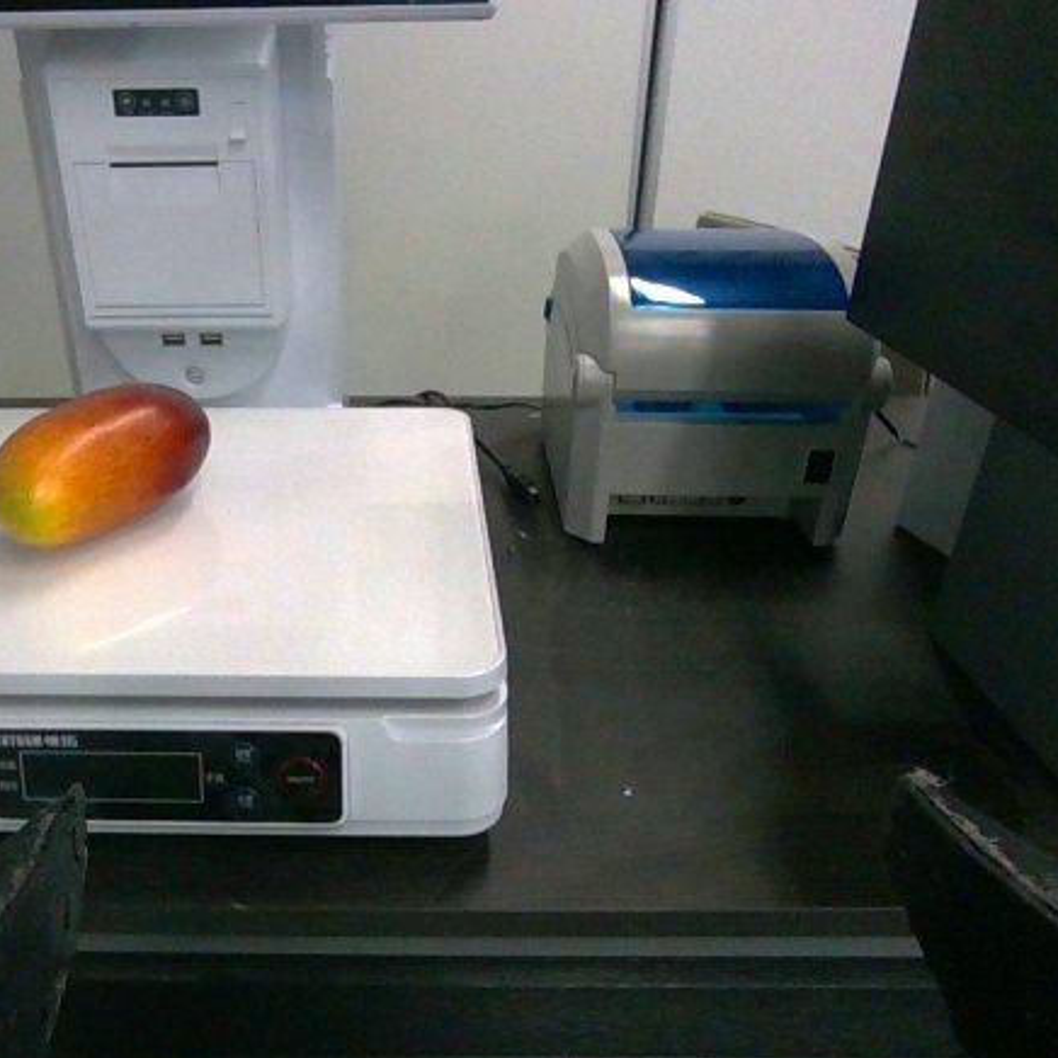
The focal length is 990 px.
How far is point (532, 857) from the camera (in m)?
0.397
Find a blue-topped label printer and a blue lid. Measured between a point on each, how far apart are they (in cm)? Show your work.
Blue-topped label printer: at (714, 387), depth ≈ 57.5 cm
Blue lid: at (746, 285), depth ≈ 56.6 cm
Offset in the image plane ≈ 5.9 cm
Depth offset = 57.5 - 56.6 = 0.9 cm
Straight-line distance = √(offset in the image plane² + depth offset²) = √(5.9² + 0.9²) = 6.0 cm
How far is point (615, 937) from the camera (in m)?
0.379
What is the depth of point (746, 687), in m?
0.501
